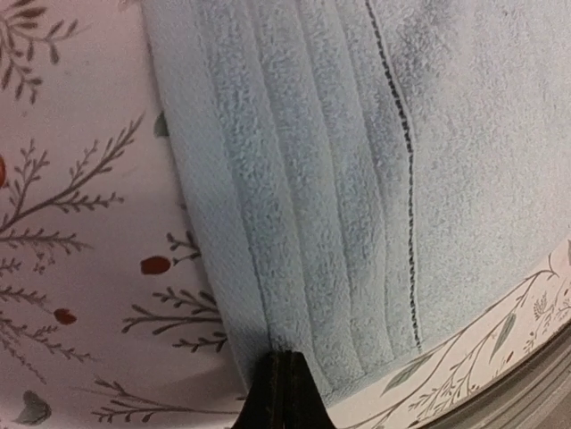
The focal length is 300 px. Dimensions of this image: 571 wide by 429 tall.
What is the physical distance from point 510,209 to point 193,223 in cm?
14.6

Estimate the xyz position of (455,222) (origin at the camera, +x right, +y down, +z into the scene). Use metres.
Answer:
(0.071, 0.005, 0.111)

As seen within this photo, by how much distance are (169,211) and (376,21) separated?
0.093 m

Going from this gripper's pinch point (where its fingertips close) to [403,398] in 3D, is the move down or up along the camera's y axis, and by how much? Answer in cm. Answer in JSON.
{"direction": "down", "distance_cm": 3.8}

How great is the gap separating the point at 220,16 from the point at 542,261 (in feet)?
0.705

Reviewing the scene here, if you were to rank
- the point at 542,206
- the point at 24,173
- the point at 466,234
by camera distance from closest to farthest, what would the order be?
the point at 24,173 → the point at 466,234 → the point at 542,206

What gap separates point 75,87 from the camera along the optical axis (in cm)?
6.7

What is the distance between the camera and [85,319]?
0.250 feet

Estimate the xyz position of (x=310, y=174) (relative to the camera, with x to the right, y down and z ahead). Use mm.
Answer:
(8, -11, 90)

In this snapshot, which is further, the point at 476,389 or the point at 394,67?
the point at 476,389

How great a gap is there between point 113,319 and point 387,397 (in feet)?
0.388

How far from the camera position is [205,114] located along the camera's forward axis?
3.11 inches

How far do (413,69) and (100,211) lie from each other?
11.3 centimetres

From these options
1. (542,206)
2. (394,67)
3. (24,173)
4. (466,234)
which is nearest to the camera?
(24,173)

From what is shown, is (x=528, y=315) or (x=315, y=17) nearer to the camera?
(x=315, y=17)

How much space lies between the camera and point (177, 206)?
0.264 feet

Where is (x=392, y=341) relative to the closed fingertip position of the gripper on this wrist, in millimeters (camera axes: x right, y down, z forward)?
(44, 1, 16)

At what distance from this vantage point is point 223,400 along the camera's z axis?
0.305 ft

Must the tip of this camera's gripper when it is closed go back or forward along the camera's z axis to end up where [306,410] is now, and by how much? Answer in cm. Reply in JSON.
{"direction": "back", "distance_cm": 3.3}

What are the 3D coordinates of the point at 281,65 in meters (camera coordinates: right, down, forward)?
(0.000, -0.042, 0.083)

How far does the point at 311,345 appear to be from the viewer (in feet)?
0.324

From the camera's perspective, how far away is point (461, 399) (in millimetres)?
138

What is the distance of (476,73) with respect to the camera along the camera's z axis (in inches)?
4.22

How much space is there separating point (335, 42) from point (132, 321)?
108 millimetres

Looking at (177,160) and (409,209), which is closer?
(177,160)

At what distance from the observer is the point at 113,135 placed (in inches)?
2.85

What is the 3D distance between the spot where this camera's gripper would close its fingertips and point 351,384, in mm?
36
